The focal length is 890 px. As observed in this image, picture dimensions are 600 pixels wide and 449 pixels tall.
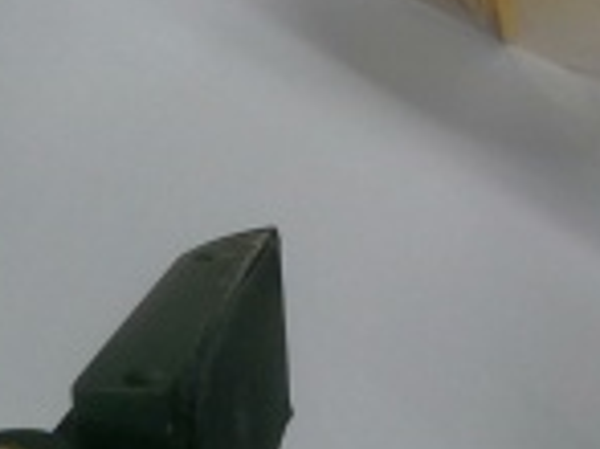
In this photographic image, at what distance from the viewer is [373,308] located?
18.5 centimetres

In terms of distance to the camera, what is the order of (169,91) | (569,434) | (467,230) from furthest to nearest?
(169,91) → (467,230) → (569,434)

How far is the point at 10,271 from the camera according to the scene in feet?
0.741

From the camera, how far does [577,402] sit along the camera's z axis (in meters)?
0.158

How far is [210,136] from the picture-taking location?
22.8cm

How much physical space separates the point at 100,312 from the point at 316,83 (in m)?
0.075

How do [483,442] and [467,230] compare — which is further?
[467,230]

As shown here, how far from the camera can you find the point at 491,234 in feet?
0.604

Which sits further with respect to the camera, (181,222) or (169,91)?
(169,91)

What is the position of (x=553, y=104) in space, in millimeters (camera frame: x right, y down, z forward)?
(58, -28, 196)

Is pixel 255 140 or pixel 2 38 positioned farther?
pixel 2 38

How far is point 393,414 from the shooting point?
0.171m

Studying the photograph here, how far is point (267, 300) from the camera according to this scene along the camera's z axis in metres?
0.099

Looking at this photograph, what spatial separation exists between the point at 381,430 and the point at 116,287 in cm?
7.5

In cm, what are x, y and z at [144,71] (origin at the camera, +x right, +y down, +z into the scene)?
(-3.9, -4.0, 24.8)

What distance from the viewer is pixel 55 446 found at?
2.95 inches

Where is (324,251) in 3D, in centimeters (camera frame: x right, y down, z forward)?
(0.6, 0.6, 19.8)

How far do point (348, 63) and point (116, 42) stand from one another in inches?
2.78

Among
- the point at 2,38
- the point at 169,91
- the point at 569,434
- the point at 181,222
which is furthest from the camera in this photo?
the point at 2,38

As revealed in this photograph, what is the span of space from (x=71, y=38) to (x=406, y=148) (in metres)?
0.111

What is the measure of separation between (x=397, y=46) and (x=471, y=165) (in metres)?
0.043

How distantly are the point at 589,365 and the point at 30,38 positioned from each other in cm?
18.7

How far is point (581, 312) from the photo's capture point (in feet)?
0.549
